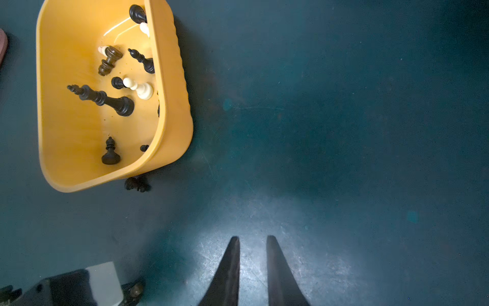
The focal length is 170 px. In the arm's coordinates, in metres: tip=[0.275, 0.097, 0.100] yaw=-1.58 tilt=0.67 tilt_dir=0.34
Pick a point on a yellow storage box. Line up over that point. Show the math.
Yellow storage box: pixel (175, 119)
Where the gripper would land: (270, 215)
Gap right in the picture ≈ -0.085 m
Gap up in the picture ≈ 0.090 m
Picture right, in the arm's axes = (cos(yaw), sin(yaw)) = (cos(-1.58), sin(-1.58)) = (-0.009, -1.000)
Picture up, in the arm's axes = (-sin(yaw), cos(yaw)) = (1.000, -0.009)
Move = gap right × picture right + gap up × picture up = -0.085 × (-0.009, -1.000) + 0.090 × (1.000, -0.009) = (0.091, 0.084) m
Target = tip + move = (0.275, 0.097) + (0.091, 0.084) = (0.366, 0.181) m
Length of the move = √(0.091² + 0.084²) = 0.124 m
Lined up before moving (within 0.02 m)? 0.124 ≥ 0.02, so no
